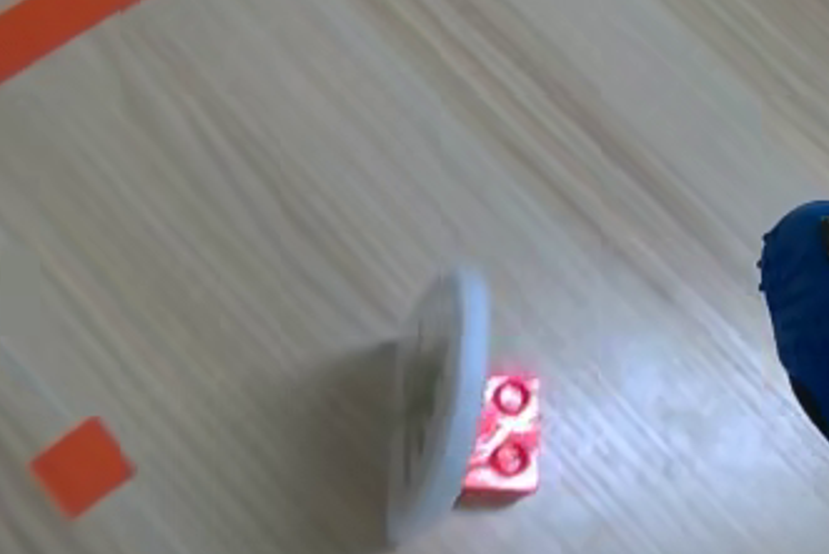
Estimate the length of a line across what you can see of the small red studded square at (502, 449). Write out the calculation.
Physical span ~ 3.2 cm
Endpoints: (502, 374), (502, 495)
Span in pixels = 495 - 374 = 121 px
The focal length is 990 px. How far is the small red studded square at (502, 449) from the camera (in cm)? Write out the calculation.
Distance from the camera = focal length * physical span / span in pixels = 990 * 3.2 / 121 = 26.2 cm
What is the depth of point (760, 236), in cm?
32.8
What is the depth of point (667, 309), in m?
0.310
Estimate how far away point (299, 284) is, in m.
0.288
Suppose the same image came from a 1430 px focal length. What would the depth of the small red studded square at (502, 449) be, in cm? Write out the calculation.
Distance from the camera = focal length * physical span / span in pixels = 1430 * 3.2 / 121 = 37.8 cm
